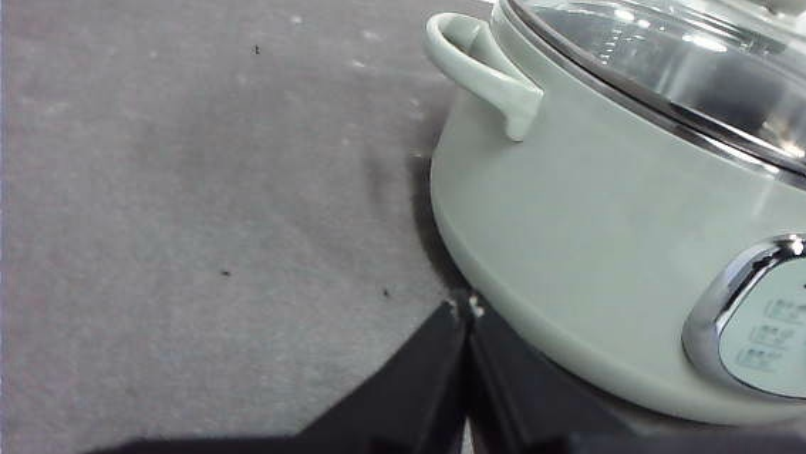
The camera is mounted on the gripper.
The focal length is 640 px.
Q1. Is the pot located at 671,174 inside 10 inches of the manipulator's finger tips? (yes/no)
A1. yes

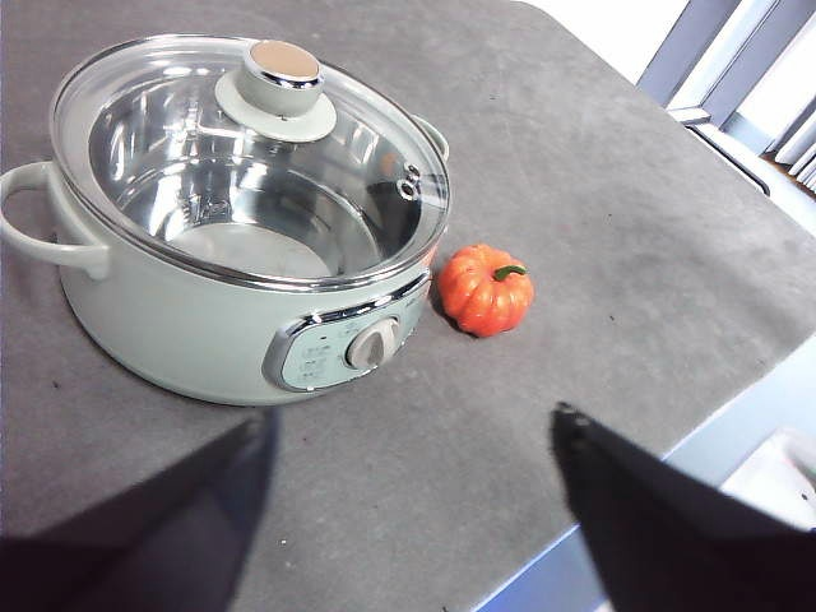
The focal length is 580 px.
Q2. Is the lid located at 236,156 inside 8 inches of the manipulator's finger tips? (yes/no)
A2. no

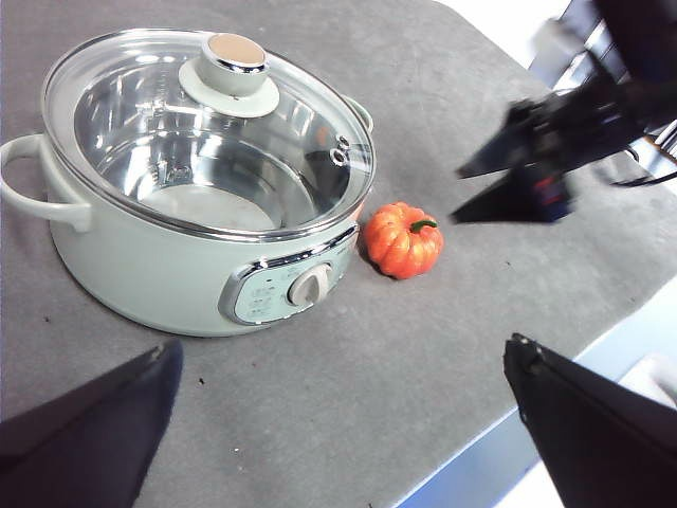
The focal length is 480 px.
Q3. Is the lid located at 196,129 inside 30 inches of the manipulator's finger tips? (yes/no)
A3. yes

